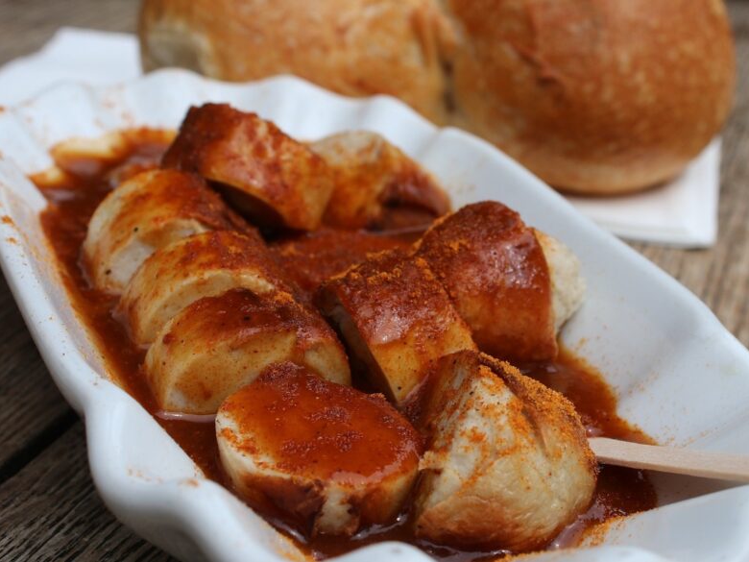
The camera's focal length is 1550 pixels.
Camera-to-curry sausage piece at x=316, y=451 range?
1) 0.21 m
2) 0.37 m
1
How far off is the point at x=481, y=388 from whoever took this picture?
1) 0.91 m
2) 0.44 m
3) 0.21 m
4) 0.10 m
3
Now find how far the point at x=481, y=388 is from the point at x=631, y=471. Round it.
0.03 m
